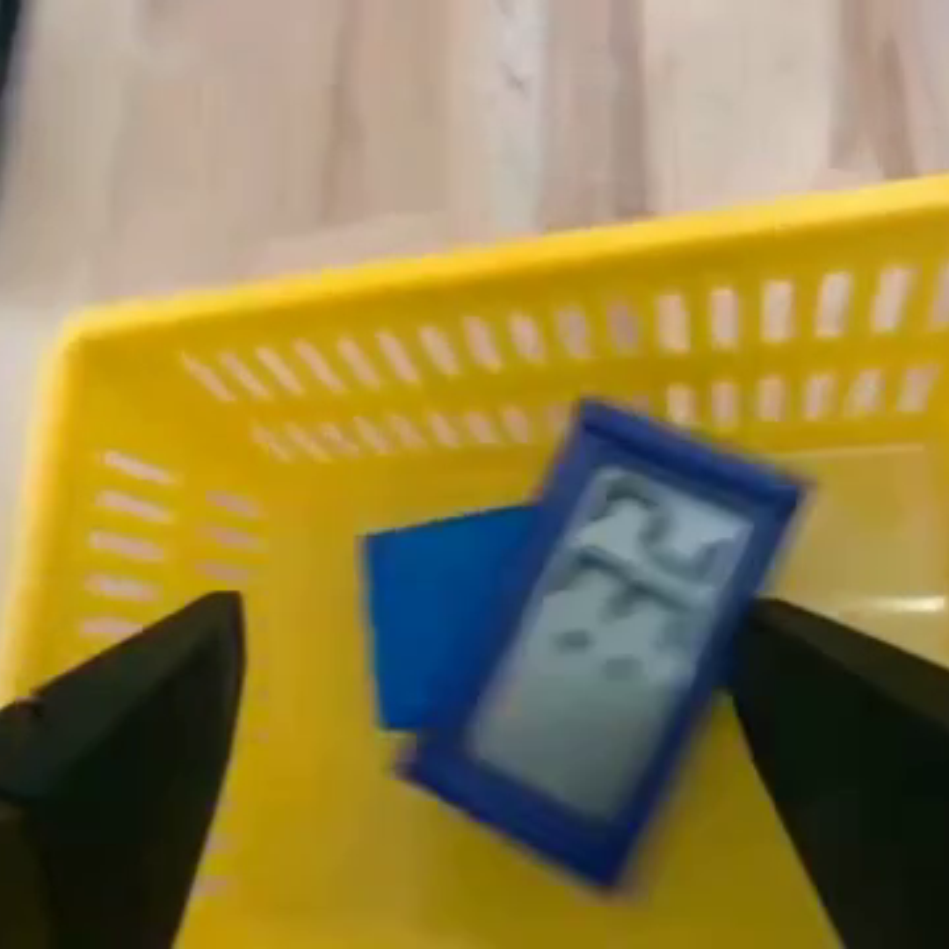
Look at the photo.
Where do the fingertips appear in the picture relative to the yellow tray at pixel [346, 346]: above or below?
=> In the picture, the fingertips are below the yellow tray at pixel [346, 346].
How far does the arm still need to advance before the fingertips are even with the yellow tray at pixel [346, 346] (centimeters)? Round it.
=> Looks like 4 centimeters.
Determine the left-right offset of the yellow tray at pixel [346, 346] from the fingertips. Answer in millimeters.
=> Something like 19 millimeters left.
